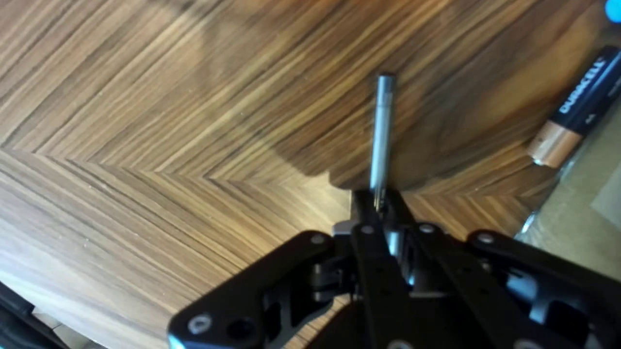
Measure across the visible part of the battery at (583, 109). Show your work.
Physical size ≈ 1.4 cm
Opposite edges: (567, 97), (596, 120)
Size in the image = √((596 − 567)² + (120 − 97)²) = 37 px
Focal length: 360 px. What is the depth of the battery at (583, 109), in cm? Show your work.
Distance from the camera = focal length × physical size / size in the image = 360 × 1.4 / 37 = 13.6 cm
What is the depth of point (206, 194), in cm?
16.8
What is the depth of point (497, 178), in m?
0.16
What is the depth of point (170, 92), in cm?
14.7
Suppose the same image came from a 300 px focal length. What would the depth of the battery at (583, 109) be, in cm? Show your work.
Distance from the camera = focal length × physical size / size in the image = 300 × 1.4 / 37 = 11.4 cm
